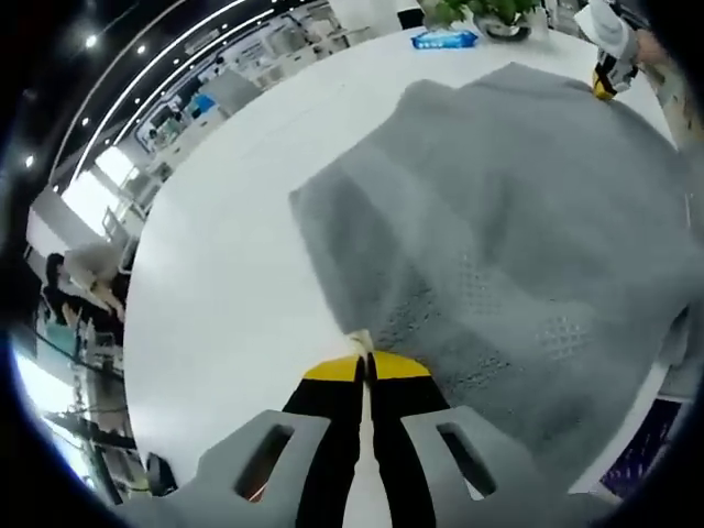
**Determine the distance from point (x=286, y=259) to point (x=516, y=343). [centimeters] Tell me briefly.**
Straight-line distance, point (x=286, y=259) to point (x=516, y=343): 17.1 cm.

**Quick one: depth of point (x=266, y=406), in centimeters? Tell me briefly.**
Point (x=266, y=406) is at a depth of 12.6 cm.

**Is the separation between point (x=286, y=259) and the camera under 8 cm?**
Nope

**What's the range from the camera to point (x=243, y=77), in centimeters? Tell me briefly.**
Point (x=243, y=77) has a depth from the camera of 119.2 cm.

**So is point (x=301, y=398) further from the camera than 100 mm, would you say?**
Nope

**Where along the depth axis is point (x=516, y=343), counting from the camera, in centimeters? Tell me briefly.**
Relative to the camera, point (x=516, y=343) sits at a depth of 9.4 cm.

